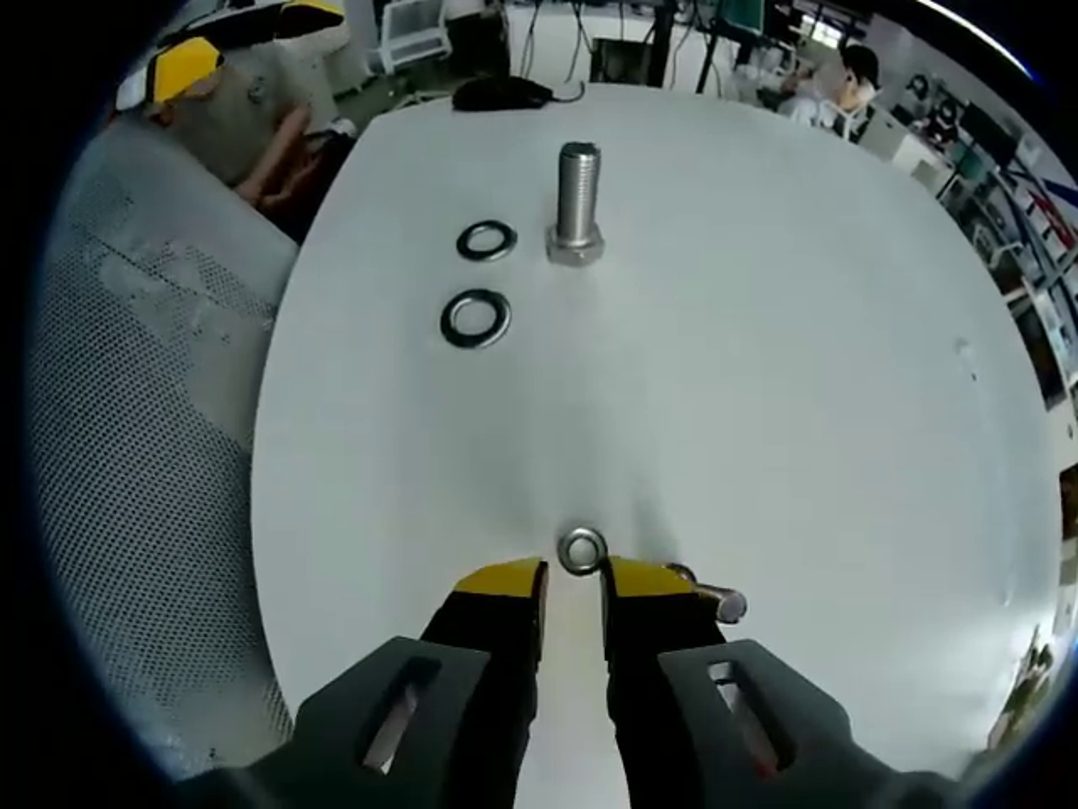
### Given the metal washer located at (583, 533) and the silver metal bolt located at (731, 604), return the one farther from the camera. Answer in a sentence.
The metal washer is further.

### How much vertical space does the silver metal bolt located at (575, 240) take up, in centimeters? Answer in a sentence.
It stands 6.7cm high.

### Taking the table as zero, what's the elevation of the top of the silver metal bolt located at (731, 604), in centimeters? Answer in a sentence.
Its top is 6.0cm up.

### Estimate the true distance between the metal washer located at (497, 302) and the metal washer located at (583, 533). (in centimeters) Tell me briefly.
Somewhere around 11.5cm.

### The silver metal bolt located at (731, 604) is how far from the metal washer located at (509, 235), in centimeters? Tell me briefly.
roughly 20.3cm

